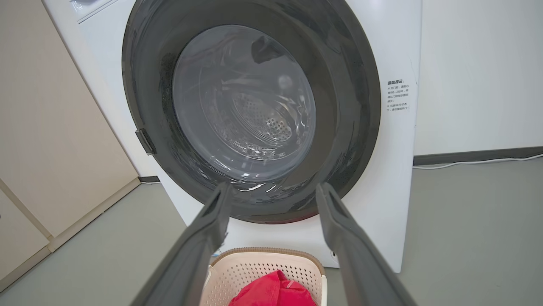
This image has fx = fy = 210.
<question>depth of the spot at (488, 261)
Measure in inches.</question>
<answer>Somewhere near 19.7 in.</answer>
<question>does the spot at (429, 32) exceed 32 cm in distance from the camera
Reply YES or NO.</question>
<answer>YES.</answer>
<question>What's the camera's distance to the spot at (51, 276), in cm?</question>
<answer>90.6 cm.</answer>
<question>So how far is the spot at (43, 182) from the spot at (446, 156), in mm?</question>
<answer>Straight line: 1991 mm.</answer>
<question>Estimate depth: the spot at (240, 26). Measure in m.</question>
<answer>0.325 m or so.</answer>
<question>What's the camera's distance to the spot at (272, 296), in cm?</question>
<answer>Close to 49.9 cm.</answer>
